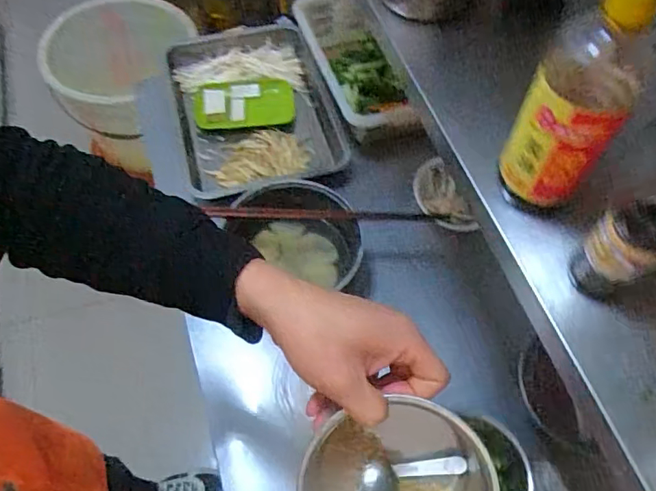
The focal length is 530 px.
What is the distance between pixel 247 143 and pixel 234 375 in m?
0.42

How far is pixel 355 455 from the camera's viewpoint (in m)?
0.42

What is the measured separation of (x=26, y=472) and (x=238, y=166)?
54.9 centimetres

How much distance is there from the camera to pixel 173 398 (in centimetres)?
140.1

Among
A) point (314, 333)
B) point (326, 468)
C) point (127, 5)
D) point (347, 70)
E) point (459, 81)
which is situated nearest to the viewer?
point (314, 333)

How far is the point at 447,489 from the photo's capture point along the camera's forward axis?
419 mm

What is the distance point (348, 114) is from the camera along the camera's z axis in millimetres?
964

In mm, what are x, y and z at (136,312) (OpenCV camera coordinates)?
(-511, 180, 1421)

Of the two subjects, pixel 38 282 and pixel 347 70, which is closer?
pixel 347 70

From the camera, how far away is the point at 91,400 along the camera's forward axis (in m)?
1.39

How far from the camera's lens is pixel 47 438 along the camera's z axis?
2.447ft

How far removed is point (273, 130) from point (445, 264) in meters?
0.40

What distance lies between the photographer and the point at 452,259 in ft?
2.84

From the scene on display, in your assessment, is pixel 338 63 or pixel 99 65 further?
pixel 99 65

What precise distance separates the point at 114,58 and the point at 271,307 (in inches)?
47.07

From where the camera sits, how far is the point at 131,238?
1.382ft

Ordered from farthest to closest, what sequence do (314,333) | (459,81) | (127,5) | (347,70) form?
(127,5)
(347,70)
(459,81)
(314,333)

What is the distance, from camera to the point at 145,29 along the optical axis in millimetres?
1221

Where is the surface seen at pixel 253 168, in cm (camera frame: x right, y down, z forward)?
(-13.1, -13.6, 94.3)

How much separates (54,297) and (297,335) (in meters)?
1.29

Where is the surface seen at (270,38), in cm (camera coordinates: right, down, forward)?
(-11.4, -41.2, 105.5)

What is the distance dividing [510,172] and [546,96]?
9.3 centimetres

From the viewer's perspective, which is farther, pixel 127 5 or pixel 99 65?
pixel 99 65
